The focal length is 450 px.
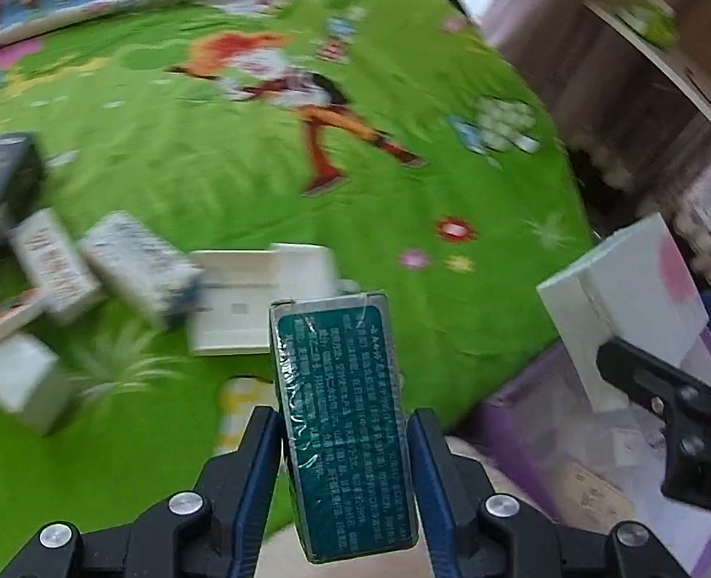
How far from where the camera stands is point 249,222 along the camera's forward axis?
29.1cm

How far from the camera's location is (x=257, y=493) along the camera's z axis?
0.273 ft

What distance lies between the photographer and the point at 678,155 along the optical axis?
960mm

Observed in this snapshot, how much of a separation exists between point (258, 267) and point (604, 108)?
5.303 feet

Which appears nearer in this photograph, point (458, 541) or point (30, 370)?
point (458, 541)

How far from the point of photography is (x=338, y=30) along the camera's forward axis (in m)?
0.416

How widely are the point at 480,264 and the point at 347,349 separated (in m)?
0.239

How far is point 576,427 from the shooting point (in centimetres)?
35.8

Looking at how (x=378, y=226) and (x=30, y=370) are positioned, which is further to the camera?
(x=378, y=226)

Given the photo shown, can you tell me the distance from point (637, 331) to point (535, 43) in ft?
3.016

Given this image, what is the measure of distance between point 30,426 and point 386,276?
237mm

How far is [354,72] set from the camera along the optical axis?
422 millimetres

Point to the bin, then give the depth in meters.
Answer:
(590,461), 0.342 meters

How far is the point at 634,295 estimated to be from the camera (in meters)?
0.164

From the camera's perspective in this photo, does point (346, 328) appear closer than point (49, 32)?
Yes

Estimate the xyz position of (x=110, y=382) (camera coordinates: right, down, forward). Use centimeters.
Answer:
(-13.1, 4.9, 21.2)

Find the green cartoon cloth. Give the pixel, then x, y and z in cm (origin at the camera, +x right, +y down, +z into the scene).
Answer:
[239,148], at (-8.8, -10.9, 32.6)

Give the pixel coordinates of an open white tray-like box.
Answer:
[261, 294]

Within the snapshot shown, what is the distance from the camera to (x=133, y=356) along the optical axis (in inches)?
8.78

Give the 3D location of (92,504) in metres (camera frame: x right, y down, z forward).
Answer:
(-0.130, 0.106, 0.176)
